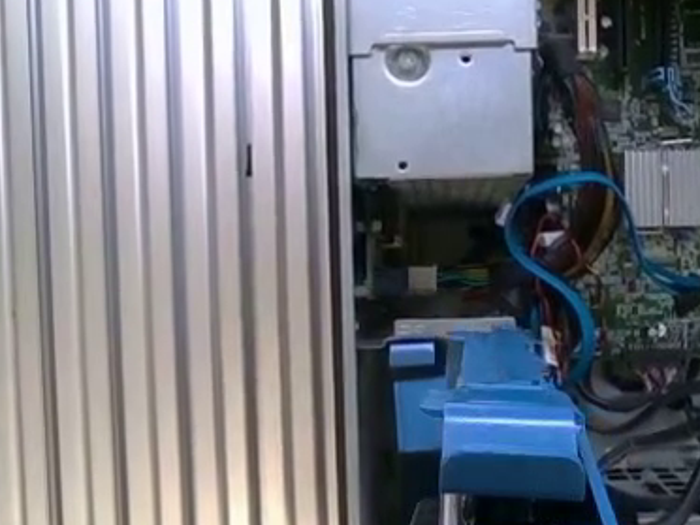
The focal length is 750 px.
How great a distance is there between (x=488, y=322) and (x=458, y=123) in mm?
74

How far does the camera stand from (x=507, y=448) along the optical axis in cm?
10.7

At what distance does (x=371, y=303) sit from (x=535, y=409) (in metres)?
0.177

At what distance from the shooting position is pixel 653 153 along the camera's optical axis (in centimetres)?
38.5

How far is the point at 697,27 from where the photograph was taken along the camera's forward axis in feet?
1.273

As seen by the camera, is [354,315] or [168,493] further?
[168,493]

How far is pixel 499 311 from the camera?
351 millimetres

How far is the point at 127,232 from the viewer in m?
0.447

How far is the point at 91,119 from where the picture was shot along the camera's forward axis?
450 millimetres

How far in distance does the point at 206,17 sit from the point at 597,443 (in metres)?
0.328

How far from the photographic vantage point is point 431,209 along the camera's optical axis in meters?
0.369

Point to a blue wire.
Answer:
(565, 290)

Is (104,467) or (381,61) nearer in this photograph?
(381,61)

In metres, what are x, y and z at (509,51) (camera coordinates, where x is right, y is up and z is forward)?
(0.056, 0.073, 0.258)

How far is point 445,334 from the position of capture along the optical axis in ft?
0.883

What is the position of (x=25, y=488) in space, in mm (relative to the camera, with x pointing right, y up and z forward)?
(-189, -133, 451)

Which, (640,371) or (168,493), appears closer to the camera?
(640,371)

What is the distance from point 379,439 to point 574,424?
17.6 centimetres
